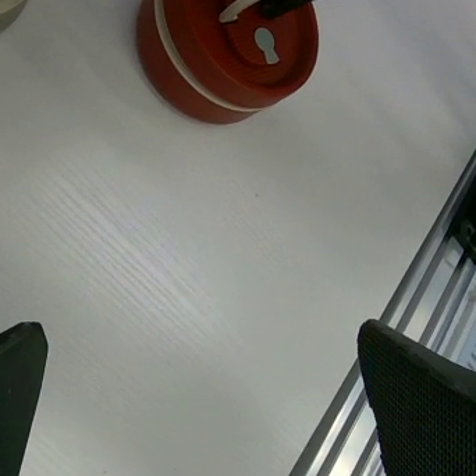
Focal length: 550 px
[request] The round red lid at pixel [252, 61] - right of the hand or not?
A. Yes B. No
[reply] A
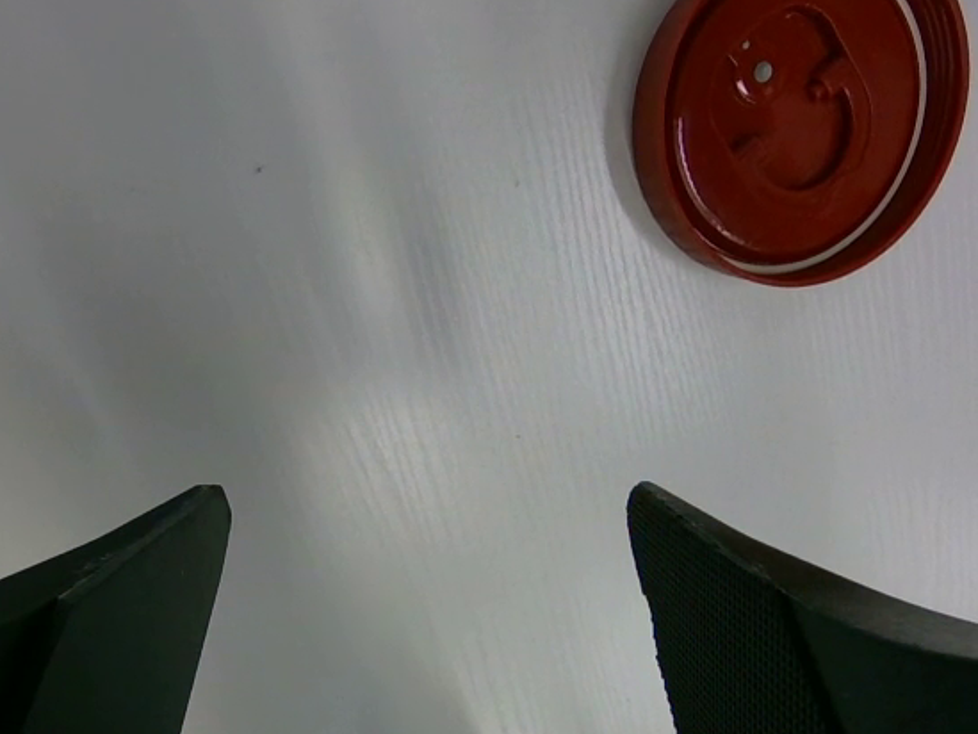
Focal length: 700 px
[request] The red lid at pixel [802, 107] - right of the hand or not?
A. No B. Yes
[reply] B
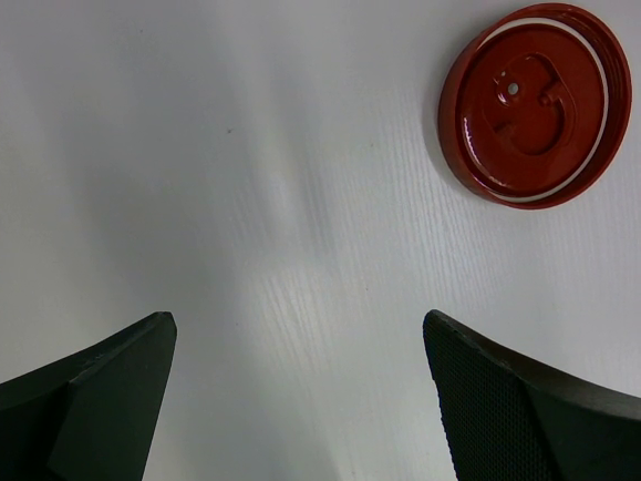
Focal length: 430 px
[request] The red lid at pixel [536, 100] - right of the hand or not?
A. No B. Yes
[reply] B
